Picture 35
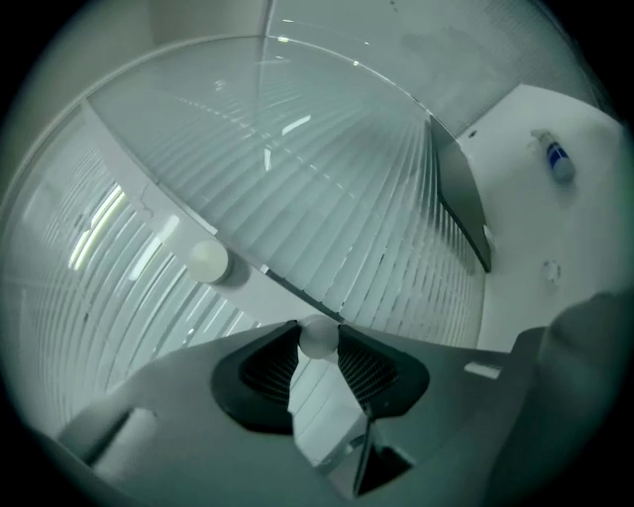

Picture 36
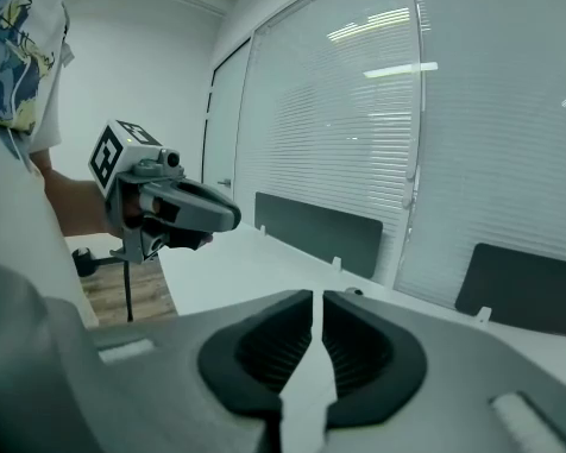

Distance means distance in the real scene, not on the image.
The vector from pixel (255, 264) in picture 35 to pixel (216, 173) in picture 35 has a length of 11.7 cm.
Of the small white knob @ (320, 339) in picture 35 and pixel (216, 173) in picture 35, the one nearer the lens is the small white knob @ (320, 339) in picture 35.
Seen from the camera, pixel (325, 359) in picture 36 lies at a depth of 35.8 cm.
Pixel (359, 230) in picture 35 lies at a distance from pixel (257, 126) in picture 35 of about 21.5 cm.
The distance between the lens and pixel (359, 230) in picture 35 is 17.5 cm.
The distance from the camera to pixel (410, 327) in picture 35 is 16.1 cm.
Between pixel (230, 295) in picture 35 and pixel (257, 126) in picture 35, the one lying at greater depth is pixel (257, 126) in picture 35.
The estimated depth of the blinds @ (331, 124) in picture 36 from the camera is 66.6 cm.
